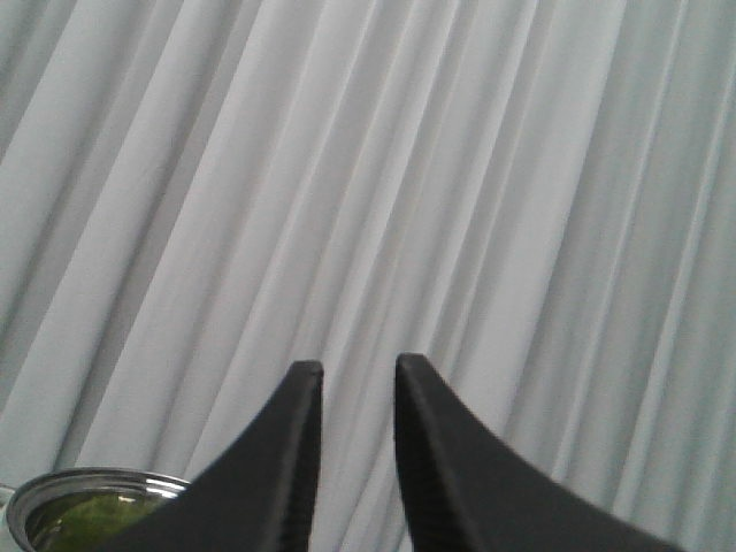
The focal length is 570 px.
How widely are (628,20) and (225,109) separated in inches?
28.44

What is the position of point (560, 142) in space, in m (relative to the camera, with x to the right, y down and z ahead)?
(0.332, -0.177, 0.919)

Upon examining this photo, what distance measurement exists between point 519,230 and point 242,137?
0.452 m

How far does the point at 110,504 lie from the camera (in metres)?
0.553

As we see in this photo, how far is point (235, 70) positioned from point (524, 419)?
700 millimetres

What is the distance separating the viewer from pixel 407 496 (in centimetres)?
10.2

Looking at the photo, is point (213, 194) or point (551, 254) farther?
point (551, 254)

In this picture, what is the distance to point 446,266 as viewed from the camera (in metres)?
0.883

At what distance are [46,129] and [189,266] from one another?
25.6cm

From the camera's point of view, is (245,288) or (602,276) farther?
(602,276)

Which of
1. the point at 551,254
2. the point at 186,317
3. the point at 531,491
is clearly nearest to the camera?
the point at 531,491

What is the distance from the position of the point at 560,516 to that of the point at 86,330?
83.5cm

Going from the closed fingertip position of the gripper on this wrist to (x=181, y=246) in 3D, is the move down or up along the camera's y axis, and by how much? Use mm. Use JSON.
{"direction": "up", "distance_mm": 37}

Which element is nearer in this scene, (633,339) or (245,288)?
(245,288)

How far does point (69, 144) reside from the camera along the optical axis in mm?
756

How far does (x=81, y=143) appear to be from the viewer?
0.767 metres

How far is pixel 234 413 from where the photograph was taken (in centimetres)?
82.5

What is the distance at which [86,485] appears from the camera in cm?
52.8

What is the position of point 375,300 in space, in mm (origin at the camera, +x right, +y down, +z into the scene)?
(32, 74, 855)

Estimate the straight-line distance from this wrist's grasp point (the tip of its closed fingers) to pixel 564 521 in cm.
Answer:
6.2

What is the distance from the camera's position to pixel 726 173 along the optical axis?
104.1cm

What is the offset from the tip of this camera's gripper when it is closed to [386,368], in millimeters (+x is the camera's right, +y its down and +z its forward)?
(49, 148, 744)

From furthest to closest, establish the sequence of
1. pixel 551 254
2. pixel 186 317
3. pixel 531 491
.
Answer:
1. pixel 551 254
2. pixel 186 317
3. pixel 531 491

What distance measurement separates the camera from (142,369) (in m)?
0.804

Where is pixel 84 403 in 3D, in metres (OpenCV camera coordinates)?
(-0.376, 0.211, 0.798)

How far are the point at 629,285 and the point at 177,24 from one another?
0.808m

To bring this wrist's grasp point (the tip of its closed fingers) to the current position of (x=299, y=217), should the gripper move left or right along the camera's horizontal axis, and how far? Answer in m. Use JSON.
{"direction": "left", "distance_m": 0.081}
